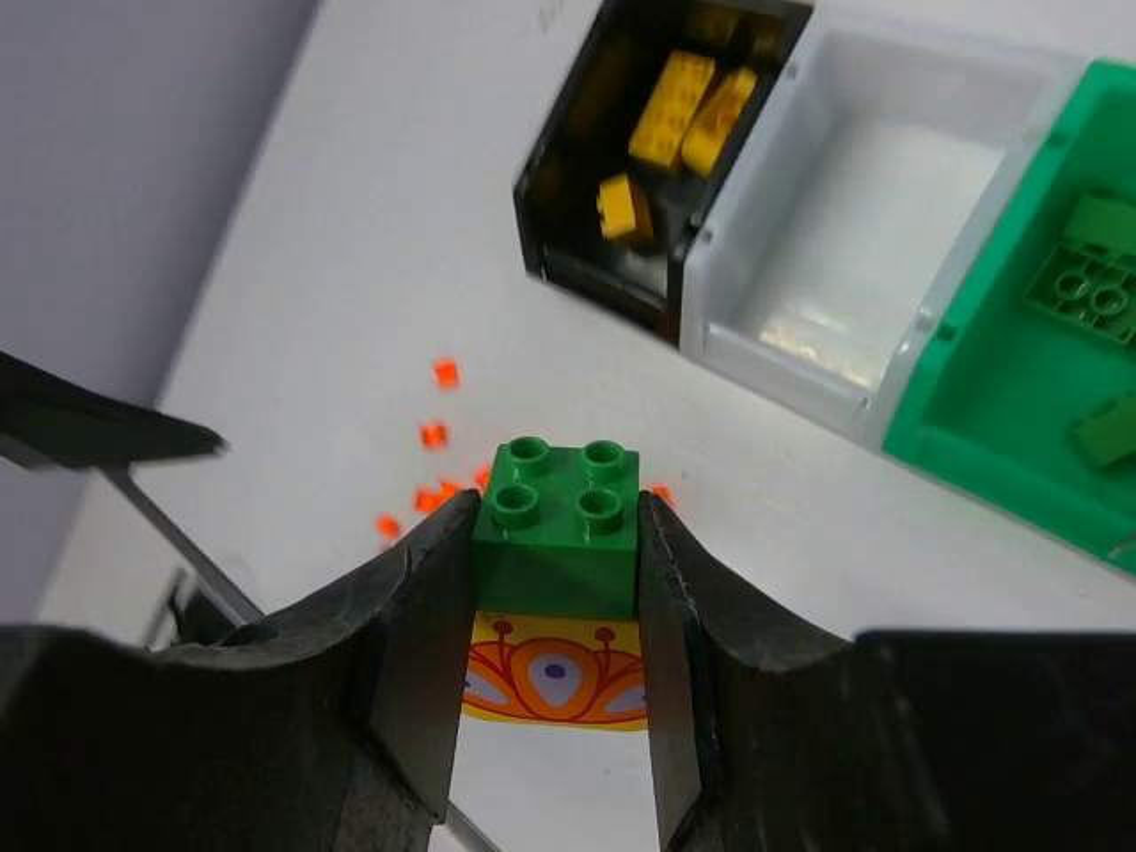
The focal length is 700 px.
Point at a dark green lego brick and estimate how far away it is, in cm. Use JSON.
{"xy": [558, 522], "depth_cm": 13.4}
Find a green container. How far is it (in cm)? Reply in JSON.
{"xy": [1012, 412], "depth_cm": 34.8}
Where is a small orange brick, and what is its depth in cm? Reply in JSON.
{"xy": [435, 435], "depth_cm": 51.2}
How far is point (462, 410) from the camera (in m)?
0.507
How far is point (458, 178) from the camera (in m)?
0.528
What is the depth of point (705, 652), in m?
0.070
